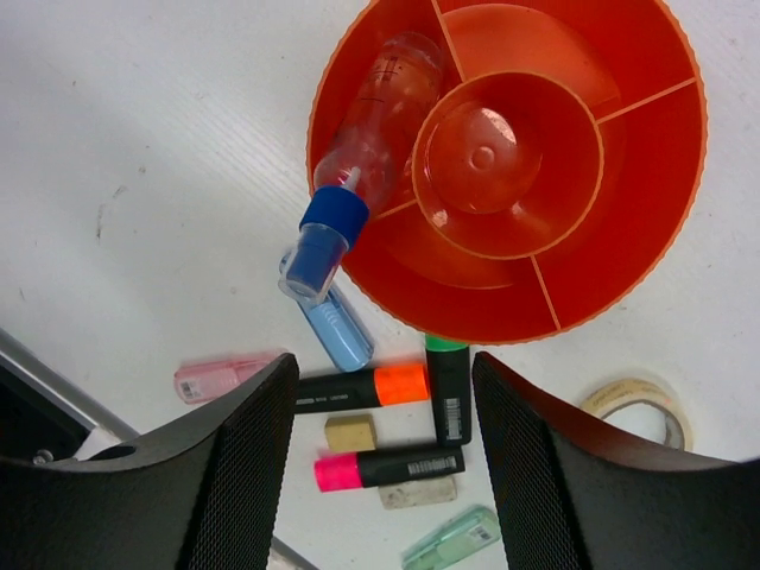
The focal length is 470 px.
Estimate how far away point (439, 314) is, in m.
0.22
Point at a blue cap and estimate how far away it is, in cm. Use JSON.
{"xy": [323, 241], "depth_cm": 16.5}
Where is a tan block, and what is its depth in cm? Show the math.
Location: (349, 432)
Opposite edges: (326, 436), (375, 431)
Size in the image = √((375 - 326)² + (436 - 431)²) = 49 px
Real size ≈ 3.5 cm
Depth = focal length · real size / size in the image = 470 · 3.5 / 49 = 33.6 cm
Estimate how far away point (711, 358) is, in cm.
28.8
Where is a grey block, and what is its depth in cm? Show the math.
Location: (418, 492)
Opposite edges: (380, 499), (457, 487)
Size in the image = √((457 - 380)² + (499 - 487)²) = 78 px
Real size ≈ 5.7 cm
Depth = focal length · real size / size in the image = 470 · 5.7 / 78 = 34.3 cm
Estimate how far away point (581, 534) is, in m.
0.07
